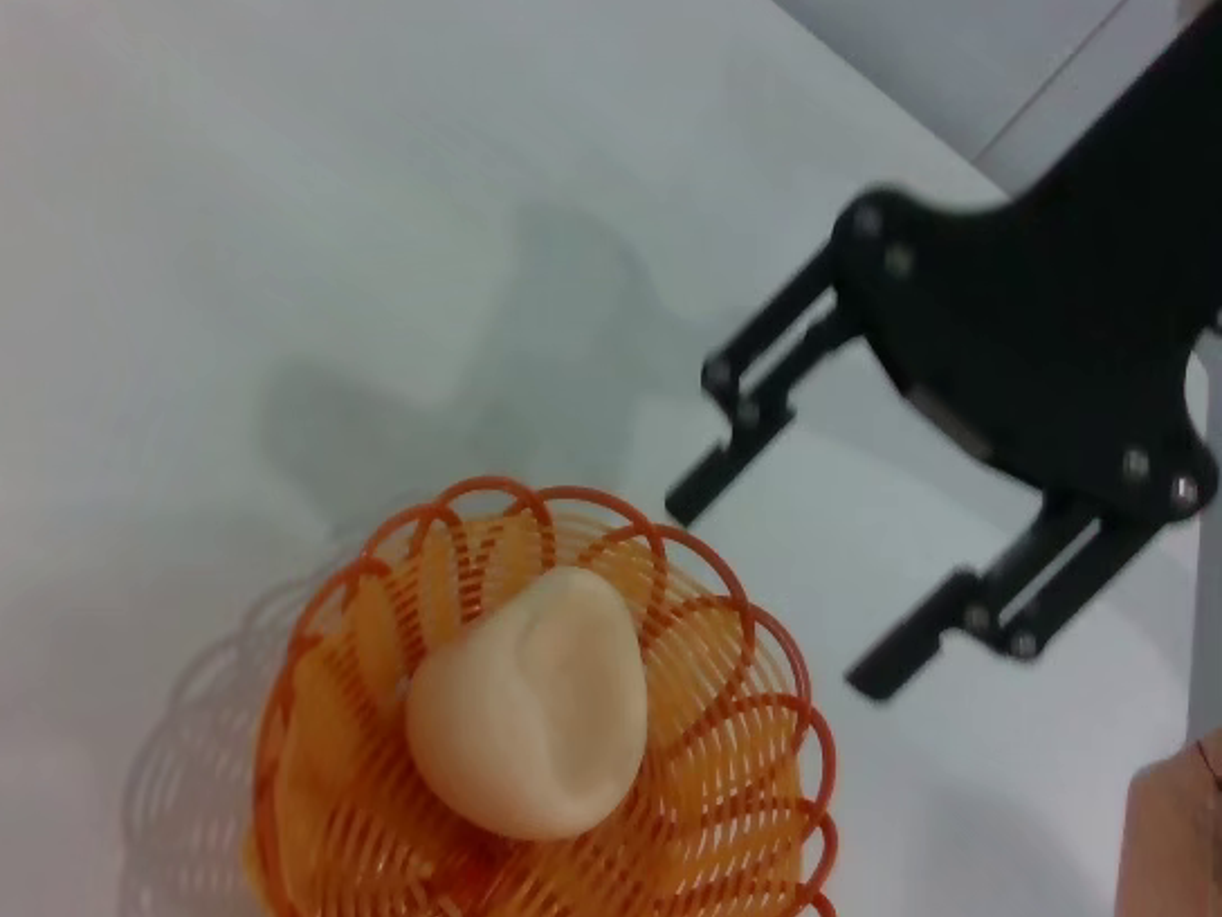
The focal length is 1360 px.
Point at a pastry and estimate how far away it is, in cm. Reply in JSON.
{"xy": [531, 709], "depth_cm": 31.6}
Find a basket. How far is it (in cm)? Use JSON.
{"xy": [728, 893], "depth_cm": 32.8}
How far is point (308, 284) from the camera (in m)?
0.424
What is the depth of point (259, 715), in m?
0.338
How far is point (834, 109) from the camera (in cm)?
65.9
